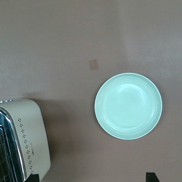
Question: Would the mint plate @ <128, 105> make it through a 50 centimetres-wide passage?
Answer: Yes

